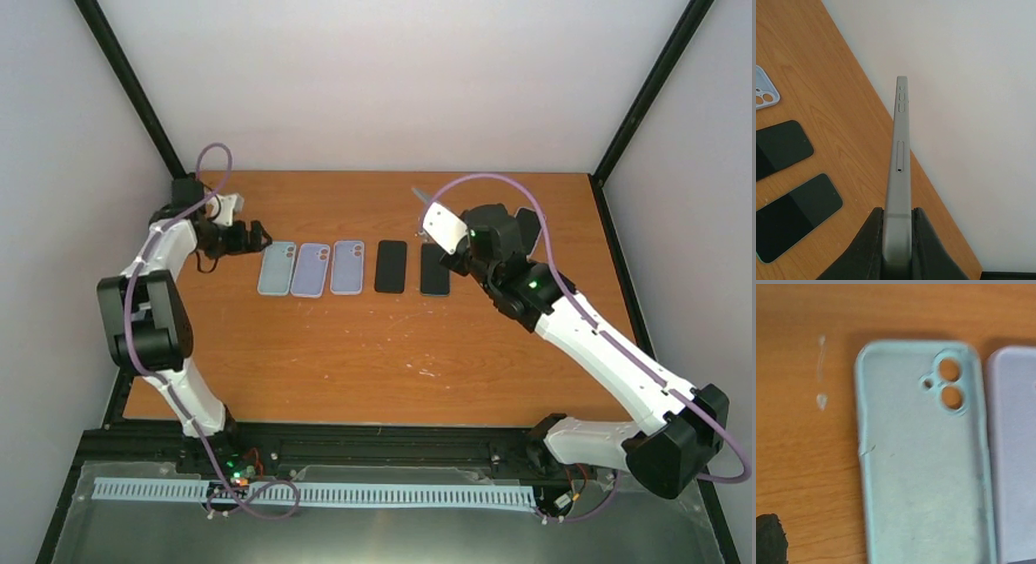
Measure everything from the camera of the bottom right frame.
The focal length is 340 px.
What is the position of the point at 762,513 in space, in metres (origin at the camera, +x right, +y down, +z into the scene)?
(-0.068, 0.046, 0.187)

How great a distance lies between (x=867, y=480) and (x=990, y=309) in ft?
0.456

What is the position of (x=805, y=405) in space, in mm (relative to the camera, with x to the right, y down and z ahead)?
(-49, -10, 194)

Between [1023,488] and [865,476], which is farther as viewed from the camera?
[1023,488]

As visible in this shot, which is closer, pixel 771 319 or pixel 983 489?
pixel 771 319

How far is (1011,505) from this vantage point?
0.220m

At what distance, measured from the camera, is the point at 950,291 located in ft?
0.715

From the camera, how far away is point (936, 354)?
0.212m

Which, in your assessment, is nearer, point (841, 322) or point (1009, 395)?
point (841, 322)

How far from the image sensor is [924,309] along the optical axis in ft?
0.699

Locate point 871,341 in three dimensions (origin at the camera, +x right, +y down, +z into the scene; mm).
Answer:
(-14, -49, 204)

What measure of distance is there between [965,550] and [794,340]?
0.523 feet

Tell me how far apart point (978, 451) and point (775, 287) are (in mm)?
152

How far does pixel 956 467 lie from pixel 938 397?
0.147 feet

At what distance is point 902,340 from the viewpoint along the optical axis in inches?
8.19

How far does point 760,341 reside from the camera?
0.620ft

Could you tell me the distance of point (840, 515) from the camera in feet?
0.644

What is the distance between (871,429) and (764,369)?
6.5 centimetres

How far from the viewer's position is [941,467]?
20.9 centimetres

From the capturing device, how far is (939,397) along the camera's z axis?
211 millimetres

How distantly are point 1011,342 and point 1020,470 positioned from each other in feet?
0.290
